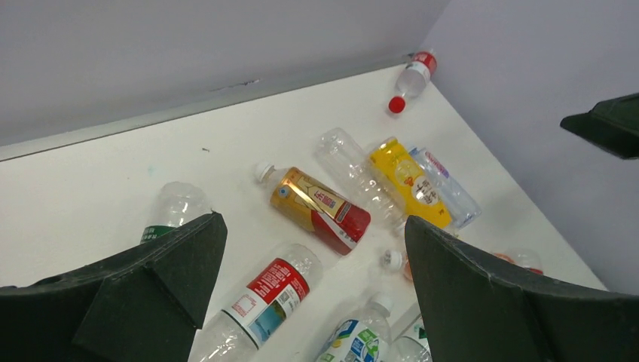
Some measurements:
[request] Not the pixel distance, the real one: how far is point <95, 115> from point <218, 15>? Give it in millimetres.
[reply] Roughly 239mm.
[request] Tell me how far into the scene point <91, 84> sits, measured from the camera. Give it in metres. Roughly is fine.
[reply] Roughly 0.44m.
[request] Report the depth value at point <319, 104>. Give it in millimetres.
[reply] Roughly 640mm.
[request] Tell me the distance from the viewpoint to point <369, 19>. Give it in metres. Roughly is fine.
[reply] Roughly 0.65m.
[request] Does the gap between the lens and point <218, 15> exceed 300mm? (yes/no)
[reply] Yes.
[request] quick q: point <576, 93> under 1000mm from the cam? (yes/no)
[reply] Yes.
